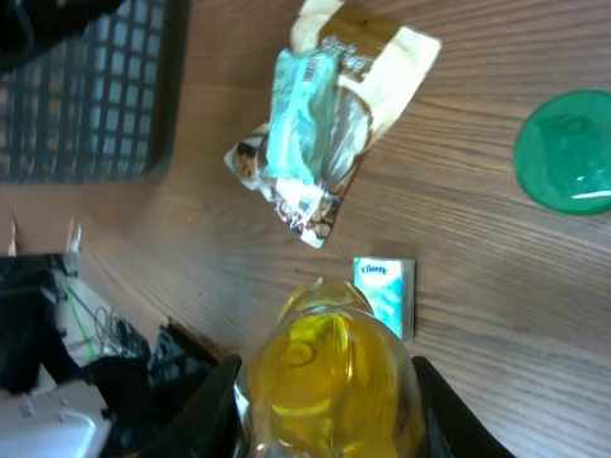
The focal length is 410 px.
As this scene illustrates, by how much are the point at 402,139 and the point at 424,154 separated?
0.089ft

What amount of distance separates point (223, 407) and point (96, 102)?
0.56 metres

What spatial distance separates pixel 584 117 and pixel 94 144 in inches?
21.92

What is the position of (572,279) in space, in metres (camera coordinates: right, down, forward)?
(0.188, 0.036, 0.275)

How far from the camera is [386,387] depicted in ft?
0.26

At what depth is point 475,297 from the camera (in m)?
0.33

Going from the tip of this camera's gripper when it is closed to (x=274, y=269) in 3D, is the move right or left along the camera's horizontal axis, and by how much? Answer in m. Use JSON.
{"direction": "left", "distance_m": 0.044}

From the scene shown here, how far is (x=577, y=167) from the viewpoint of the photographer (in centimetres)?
20.2

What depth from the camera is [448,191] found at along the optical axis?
33.9 centimetres

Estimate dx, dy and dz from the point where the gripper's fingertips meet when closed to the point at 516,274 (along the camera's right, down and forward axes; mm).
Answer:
(153, 0, 207)

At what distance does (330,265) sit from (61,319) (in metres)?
3.78

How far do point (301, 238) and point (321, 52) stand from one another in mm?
185

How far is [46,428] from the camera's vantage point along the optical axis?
15.38 inches

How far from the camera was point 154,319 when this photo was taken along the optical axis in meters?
0.71

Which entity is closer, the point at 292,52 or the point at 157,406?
the point at 292,52

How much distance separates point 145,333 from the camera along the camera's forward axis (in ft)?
2.40

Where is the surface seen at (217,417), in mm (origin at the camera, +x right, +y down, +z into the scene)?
(-16, 35, 78)

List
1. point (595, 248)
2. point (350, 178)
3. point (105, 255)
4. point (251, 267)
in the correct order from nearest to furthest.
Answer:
point (595, 248) → point (350, 178) → point (251, 267) → point (105, 255)

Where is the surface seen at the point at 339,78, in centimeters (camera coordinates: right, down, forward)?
(3.1, -13.7, 37.2)

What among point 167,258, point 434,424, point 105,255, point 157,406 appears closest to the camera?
point 434,424

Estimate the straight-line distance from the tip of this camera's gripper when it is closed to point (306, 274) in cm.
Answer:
36.4

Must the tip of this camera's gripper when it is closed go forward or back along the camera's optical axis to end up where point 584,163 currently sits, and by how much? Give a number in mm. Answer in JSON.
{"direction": "forward", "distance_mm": 105}

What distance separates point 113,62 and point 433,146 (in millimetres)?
434

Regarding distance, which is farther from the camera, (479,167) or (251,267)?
(251,267)

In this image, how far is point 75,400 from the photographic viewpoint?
42.0cm

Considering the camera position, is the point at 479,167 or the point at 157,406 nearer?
the point at 479,167

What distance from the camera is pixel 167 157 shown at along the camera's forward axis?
26.16 inches
